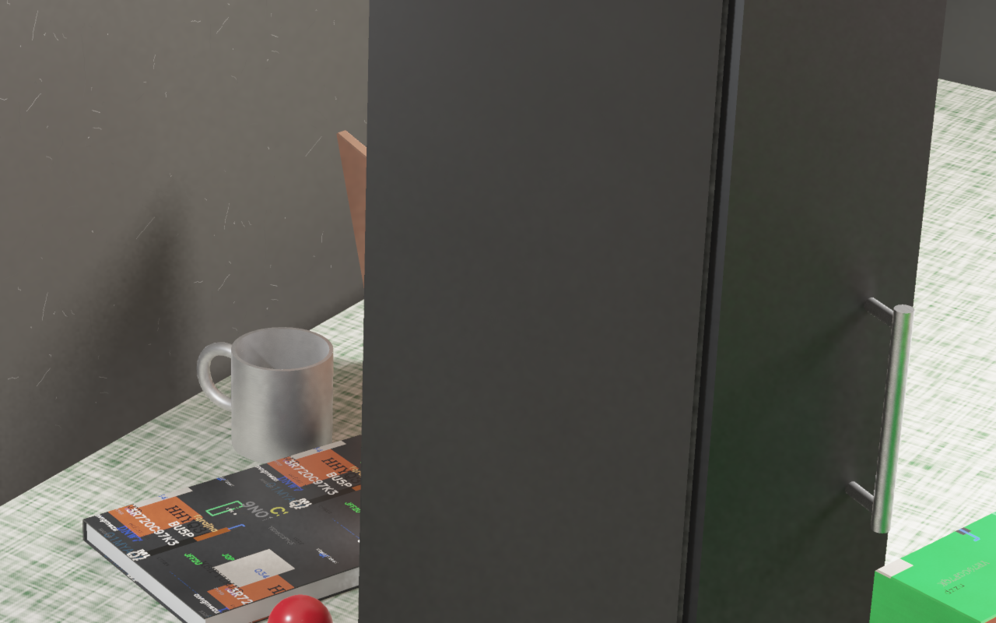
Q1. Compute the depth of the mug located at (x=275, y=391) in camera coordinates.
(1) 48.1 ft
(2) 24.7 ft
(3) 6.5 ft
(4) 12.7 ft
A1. (3)

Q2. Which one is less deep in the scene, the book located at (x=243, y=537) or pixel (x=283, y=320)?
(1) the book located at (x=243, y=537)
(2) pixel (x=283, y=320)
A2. (1)

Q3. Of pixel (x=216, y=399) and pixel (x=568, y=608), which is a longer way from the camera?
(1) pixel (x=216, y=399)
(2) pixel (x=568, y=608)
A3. (1)

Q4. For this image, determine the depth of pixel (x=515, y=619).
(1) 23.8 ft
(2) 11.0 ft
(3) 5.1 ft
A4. (3)

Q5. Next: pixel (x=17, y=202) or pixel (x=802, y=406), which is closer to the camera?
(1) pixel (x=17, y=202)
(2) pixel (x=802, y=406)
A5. (2)

